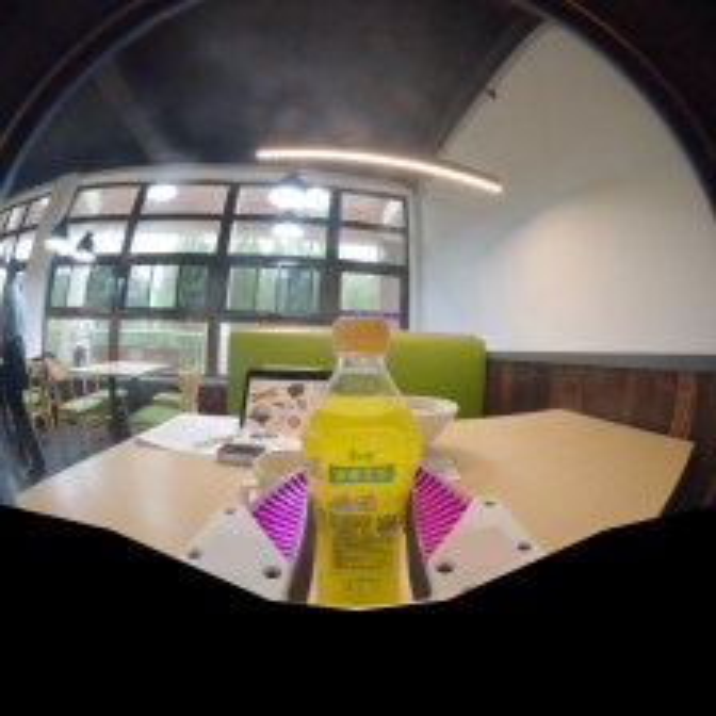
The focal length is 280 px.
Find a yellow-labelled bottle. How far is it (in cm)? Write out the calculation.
Position in the image: (359, 458)
Endpoints: (314, 461), (417, 461)
Apparent span = 417 - 314 = 103 px
Physical span ≈ 4.3 cm
Depth = focal length · physical span / apparent span = 280 · 4.3 / 103 = 11.7 cm
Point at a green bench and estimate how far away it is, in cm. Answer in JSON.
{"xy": [433, 356], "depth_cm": 136.9}
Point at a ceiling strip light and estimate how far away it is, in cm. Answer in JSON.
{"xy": [381, 161], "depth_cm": 103.9}
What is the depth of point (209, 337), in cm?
280.8
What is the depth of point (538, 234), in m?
1.197
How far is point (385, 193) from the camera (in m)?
3.095
